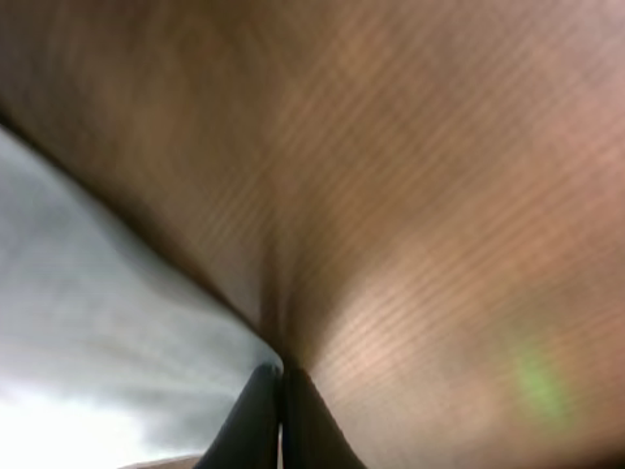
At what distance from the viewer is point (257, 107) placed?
0.057 meters

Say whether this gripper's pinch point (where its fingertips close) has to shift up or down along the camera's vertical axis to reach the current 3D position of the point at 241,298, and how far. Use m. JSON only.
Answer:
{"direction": "up", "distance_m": 0.022}

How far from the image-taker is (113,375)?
10.2 centimetres

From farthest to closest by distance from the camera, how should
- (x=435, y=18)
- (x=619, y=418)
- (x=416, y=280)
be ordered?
(x=619, y=418) > (x=416, y=280) > (x=435, y=18)

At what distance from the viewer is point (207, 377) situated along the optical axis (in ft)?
0.322

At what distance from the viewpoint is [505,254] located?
2.71 inches

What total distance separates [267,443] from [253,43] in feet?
0.180

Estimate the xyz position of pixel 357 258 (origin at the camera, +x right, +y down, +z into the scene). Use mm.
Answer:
(7, 4, 72)

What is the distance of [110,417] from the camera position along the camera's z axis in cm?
11.5

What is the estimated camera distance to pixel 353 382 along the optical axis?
9.6 centimetres

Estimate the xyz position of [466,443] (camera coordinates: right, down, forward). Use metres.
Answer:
(0.038, 0.052, 0.108)

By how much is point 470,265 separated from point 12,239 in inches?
3.31

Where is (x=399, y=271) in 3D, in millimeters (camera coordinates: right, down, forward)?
(15, 6, 73)

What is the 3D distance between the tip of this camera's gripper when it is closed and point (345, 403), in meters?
0.018

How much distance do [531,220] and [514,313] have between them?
2.1cm

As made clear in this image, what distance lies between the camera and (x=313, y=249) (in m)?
0.072

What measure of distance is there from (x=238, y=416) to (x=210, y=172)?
0.130 feet

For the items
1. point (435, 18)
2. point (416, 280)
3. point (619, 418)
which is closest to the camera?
point (435, 18)

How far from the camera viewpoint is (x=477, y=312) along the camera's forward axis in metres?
0.078

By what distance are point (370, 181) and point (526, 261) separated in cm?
2.9

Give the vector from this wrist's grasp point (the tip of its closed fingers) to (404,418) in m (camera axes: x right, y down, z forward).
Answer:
(0.030, 0.010, 0.010)

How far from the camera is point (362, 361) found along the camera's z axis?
9.1 centimetres

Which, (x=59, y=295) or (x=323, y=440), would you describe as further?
(x=59, y=295)

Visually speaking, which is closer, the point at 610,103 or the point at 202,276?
the point at 610,103

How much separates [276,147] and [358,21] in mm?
20

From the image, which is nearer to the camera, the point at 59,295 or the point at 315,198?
the point at 315,198

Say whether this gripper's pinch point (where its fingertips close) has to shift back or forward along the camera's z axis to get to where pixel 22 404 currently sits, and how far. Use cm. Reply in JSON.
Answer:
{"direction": "forward", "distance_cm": 2.2}
